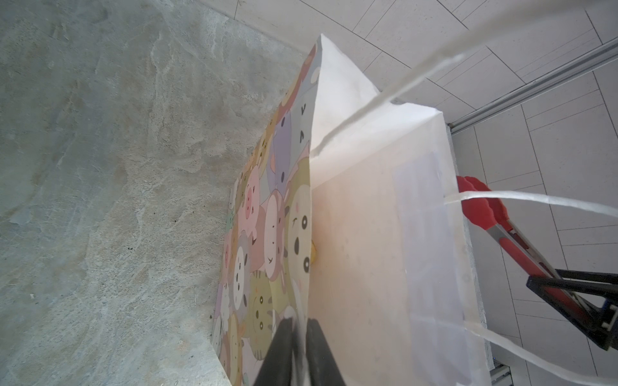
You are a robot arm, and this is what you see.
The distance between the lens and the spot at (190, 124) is 0.333 metres.
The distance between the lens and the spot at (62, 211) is 0.244 metres.
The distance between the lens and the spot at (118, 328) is 0.247 metres.
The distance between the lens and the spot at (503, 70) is 0.583 metres.
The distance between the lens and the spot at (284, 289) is 0.101 metres.
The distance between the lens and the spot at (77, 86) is 0.275 metres.
